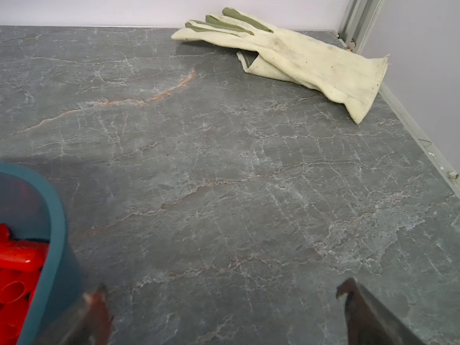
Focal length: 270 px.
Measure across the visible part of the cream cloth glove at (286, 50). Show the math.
Actual span ≈ 24.0 cm
Edge pixels: (207, 14), (378, 92)
Apparent span = sqrt((378 - 207)^2 + (92 - 14)^2) = 188 px
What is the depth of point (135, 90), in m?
0.29
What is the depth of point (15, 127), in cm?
24.4
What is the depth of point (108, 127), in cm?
25.1
